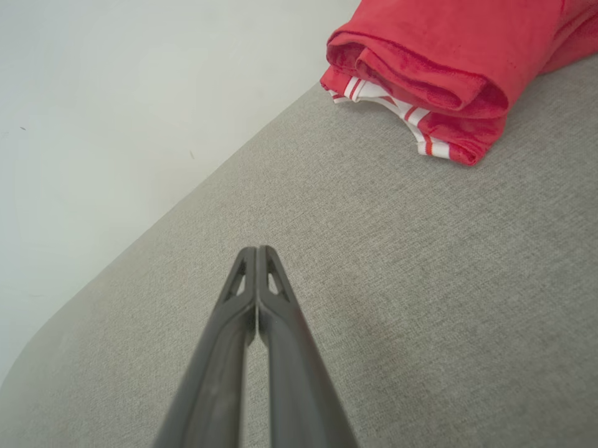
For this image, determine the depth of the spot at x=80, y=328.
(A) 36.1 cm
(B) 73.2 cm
A
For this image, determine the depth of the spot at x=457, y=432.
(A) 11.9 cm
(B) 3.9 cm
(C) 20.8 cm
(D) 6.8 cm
A
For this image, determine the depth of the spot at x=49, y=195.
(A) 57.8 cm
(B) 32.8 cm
A
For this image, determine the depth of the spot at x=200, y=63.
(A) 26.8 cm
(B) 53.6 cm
B
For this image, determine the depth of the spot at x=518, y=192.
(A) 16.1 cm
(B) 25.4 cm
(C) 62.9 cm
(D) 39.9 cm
A
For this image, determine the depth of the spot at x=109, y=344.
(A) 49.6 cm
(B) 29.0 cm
B
